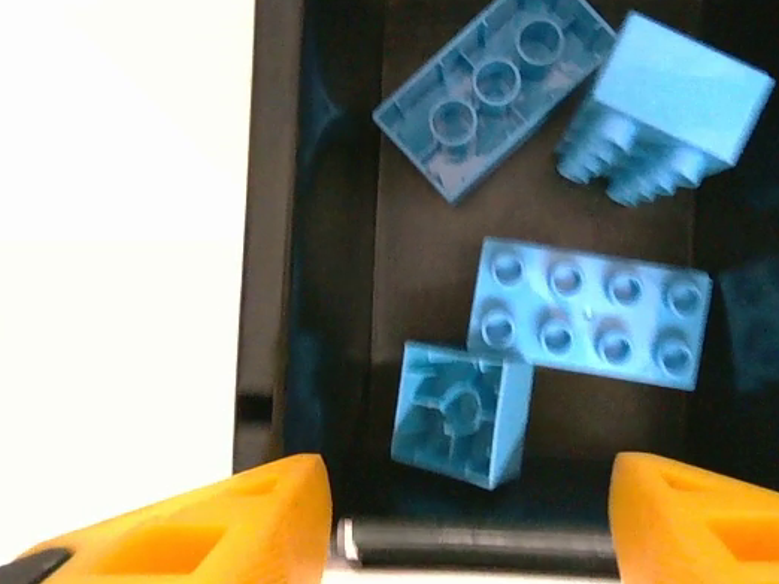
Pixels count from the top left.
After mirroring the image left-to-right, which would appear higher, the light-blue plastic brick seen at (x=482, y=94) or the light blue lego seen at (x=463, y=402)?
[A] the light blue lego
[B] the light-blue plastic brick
B
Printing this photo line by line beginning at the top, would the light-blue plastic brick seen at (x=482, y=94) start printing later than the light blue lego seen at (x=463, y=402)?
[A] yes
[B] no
B
